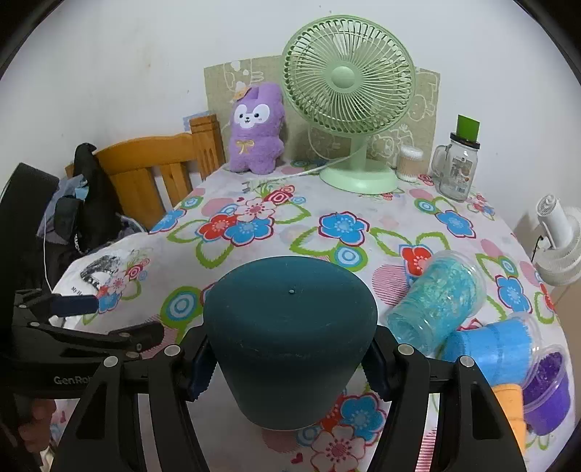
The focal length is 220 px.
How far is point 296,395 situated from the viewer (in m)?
0.073

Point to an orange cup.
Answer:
(508, 403)

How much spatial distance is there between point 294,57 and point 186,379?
0.399m

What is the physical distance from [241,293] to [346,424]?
14.3 centimetres

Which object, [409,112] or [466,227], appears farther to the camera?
[409,112]

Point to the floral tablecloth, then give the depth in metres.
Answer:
(327, 232), 0.309 metres

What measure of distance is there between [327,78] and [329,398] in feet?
1.195

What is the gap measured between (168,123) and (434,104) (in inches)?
29.68

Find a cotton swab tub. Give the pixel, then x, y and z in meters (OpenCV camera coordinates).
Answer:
(410, 163), at (0.276, -0.191, 0.424)

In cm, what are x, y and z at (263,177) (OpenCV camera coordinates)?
(-5.7, -16.2, 48.4)

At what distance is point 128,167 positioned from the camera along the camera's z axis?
620mm

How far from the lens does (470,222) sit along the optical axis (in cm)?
32.2

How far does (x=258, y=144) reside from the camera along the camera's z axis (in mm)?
453

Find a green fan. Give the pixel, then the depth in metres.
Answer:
(349, 102), 0.275 metres

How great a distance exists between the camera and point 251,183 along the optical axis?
457 millimetres

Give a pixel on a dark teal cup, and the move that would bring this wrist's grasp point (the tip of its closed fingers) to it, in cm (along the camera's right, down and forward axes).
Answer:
[291,334], offset (0.0, -1.0, -6.3)

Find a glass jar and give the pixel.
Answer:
[458, 171]

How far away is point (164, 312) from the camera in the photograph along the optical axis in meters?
0.218

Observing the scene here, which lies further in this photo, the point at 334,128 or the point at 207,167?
the point at 207,167

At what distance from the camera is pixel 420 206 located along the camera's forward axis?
36.4cm

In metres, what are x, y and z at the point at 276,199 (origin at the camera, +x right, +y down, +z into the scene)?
(-0.022, -0.088, 0.397)

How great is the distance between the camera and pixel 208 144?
525 mm
